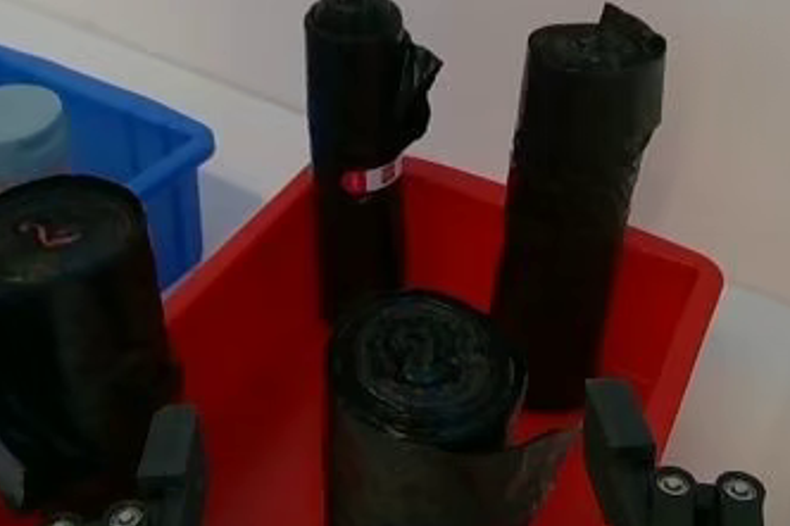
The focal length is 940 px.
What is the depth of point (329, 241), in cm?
39.7
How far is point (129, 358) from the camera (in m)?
0.238
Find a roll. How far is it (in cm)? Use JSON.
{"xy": [591, 103], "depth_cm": 30.8}
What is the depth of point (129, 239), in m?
0.230
